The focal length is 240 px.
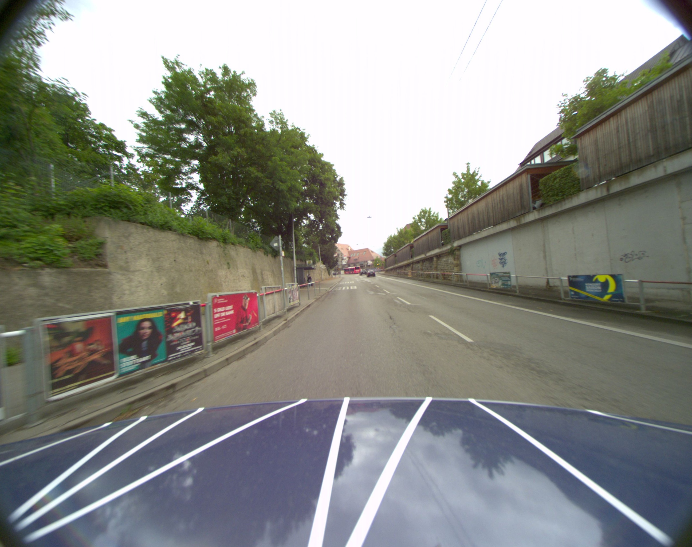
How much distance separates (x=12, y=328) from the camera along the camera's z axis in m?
4.61

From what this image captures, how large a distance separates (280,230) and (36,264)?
102 feet

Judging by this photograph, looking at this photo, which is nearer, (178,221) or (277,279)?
(178,221)

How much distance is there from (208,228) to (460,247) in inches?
770

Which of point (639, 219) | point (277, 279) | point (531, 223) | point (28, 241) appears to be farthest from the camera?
point (277, 279)

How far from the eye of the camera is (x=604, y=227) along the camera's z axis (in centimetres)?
931

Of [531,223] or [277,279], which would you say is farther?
[277,279]

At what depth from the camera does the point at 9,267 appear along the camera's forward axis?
16.0 ft

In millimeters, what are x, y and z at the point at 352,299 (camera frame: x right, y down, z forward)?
(284, 1408, 14667)

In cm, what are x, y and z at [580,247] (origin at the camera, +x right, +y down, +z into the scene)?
(998, -124, 1041)

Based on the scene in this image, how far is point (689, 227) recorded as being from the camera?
7018mm

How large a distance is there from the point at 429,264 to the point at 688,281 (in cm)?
2271

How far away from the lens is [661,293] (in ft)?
25.5

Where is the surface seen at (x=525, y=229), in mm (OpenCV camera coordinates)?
(9922, -2603, 13542)

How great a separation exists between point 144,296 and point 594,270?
16.5 m

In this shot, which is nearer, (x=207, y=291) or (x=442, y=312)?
(x=442, y=312)

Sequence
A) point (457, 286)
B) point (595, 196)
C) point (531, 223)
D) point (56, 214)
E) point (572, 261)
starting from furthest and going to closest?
point (457, 286) > point (531, 223) > point (572, 261) > point (595, 196) > point (56, 214)

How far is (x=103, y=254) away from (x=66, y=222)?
1359 millimetres

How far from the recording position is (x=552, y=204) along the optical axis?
38.3 feet

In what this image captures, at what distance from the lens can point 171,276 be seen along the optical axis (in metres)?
8.73

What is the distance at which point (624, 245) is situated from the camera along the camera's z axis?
872cm

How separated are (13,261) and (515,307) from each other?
1444cm

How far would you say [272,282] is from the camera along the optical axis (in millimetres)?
19432
